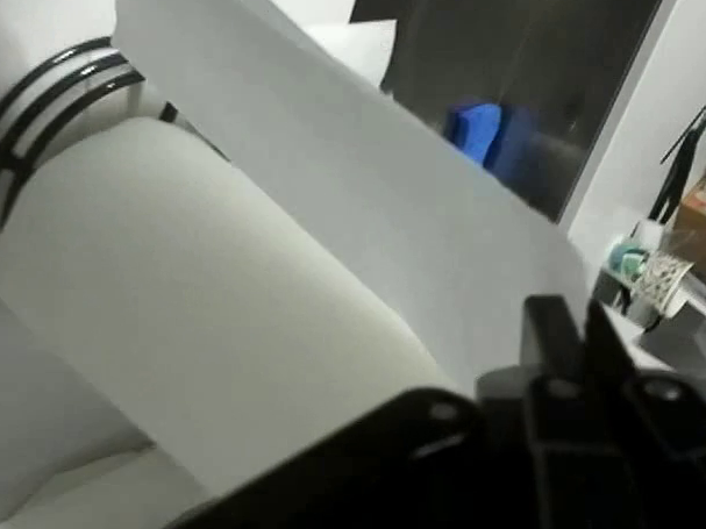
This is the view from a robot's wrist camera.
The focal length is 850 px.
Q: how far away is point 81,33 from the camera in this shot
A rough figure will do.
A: The camera is 16 in from point 81,33.
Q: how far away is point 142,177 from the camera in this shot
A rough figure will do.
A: The camera is 15 in from point 142,177.
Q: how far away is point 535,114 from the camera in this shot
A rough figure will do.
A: The camera is 40 in from point 535,114.
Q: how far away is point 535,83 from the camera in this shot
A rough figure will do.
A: The camera is 39 in from point 535,83.
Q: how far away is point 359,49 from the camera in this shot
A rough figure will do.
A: The camera is 21 in from point 359,49.
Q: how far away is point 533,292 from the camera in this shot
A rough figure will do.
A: The camera is 7 in from point 533,292.
